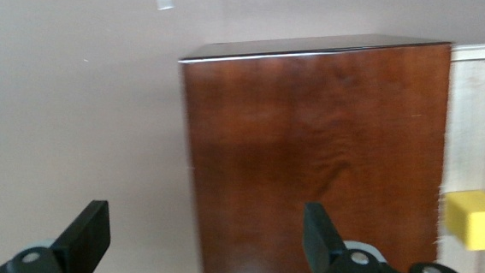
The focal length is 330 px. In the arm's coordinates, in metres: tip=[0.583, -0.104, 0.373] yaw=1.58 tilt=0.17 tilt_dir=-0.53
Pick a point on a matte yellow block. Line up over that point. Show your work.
Matte yellow block: at (469, 208)
Going straight down, the gripper lands at: (225, 115)
Error right in the picture ≈ 0.282 m
Error up in the picture ≈ -0.130 m
Picture right, in the arm's axes = (cos(yaw), sin(yaw)) = (cos(1.58), sin(1.58)) = (-0.009, 1.000)
Picture up, in the arm's axes = (-sin(yaw), cos(yaw)) = (-1.000, -0.009)
Move = error right × picture right + error up × picture up = 0.282 × (-0.009, 1.000) + (-0.130) × (-1.000, -0.009) = (0.127, 0.283) m
Target = tip + move = (0.583, -0.104) + (0.127, 0.283) = (0.710, 0.179) m
Length of the move = √(0.127² + 0.283²) = 0.310 m
Lined up before moving (within 0.02 m)? 0.310 ≥ 0.02, so no
